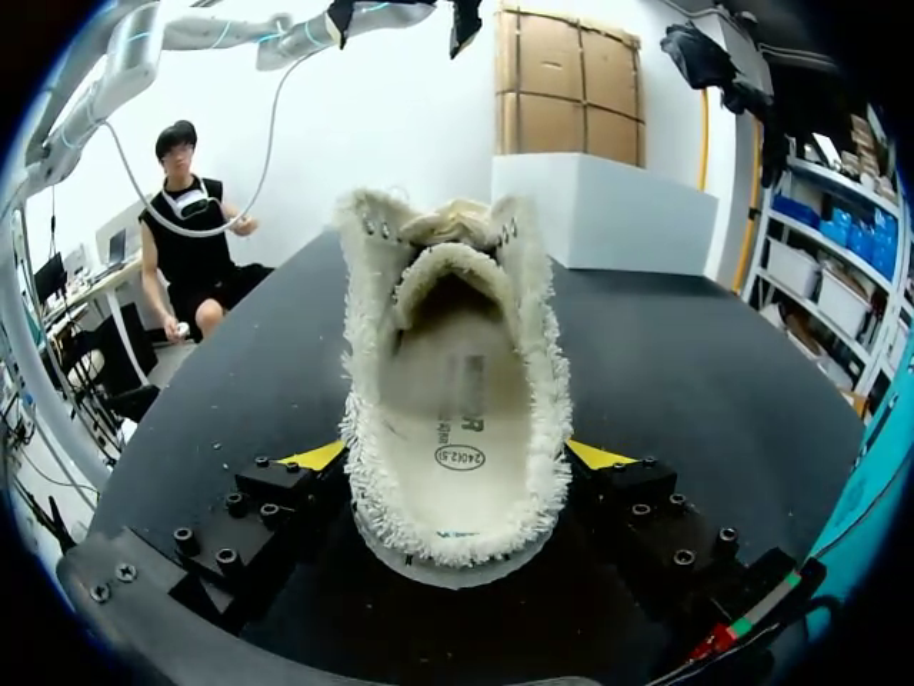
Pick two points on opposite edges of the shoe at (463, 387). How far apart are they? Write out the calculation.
True size ≈ 6.8 cm
Opposite edges: (350, 391), (567, 385)
Size in pixels = √((567 − 350)² + (391 − 385)²) = 217 px
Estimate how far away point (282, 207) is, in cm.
128.6
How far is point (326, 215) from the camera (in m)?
1.352
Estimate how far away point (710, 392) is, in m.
0.152
